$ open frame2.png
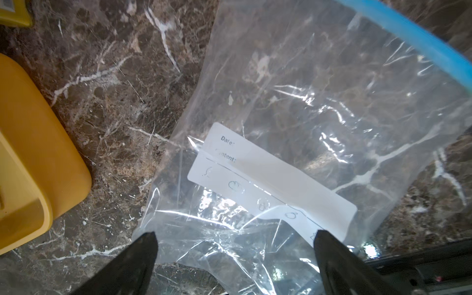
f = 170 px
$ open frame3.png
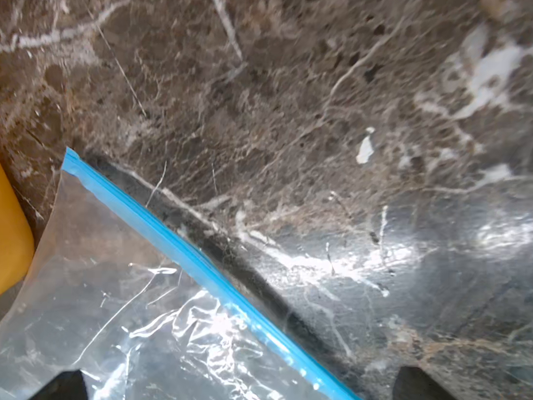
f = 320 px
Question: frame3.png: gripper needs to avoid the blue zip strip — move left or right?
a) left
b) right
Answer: b)

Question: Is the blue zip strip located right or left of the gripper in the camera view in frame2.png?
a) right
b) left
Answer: a)

